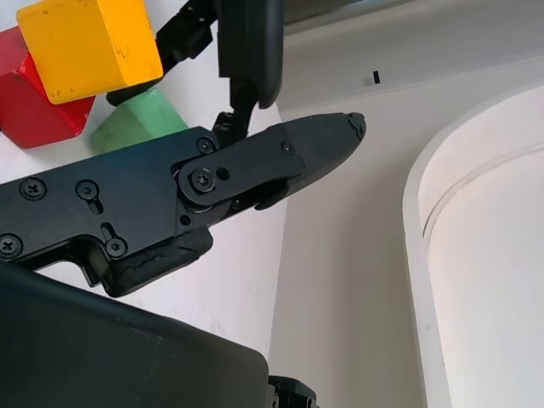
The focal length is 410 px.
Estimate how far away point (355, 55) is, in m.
1.20
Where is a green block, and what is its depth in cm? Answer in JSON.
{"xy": [147, 117], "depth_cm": 31.8}
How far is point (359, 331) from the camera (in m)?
0.69
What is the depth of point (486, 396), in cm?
57.1
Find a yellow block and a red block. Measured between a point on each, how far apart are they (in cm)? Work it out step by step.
Yellow block: pixel (92, 47), depth: about 20.4 cm
Red block: pixel (1, 84), depth: about 21.7 cm
Difference across the image: about 5.5 cm
Depth difference = 21.7 - 20.4 = 1.3 cm
Distance = sqrt(difference across the image^2 + depth difference^2) = sqrt(5.5^2 + 1.3^2) = 5.7 cm
